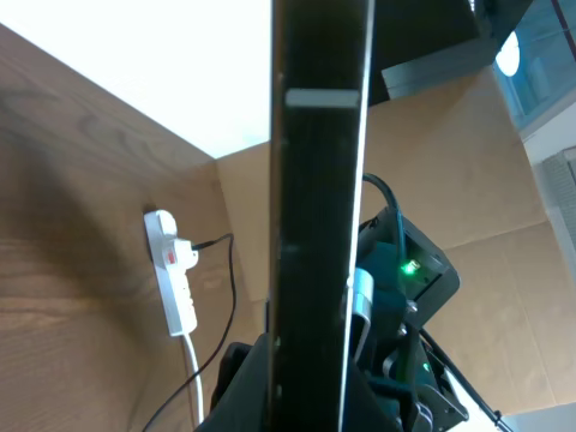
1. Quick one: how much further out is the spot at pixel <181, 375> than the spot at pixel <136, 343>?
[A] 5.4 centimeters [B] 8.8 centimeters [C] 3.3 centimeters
[B] 8.8 centimeters
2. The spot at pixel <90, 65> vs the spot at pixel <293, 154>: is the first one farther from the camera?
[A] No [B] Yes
[B] Yes
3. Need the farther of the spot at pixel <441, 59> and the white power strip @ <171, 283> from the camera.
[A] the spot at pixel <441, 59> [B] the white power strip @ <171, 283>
[A] the spot at pixel <441, 59>
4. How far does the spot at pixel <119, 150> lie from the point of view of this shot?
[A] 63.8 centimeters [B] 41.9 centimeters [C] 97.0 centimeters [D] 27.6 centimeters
[A] 63.8 centimeters
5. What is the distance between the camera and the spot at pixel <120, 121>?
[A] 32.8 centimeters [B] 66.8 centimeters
[B] 66.8 centimeters
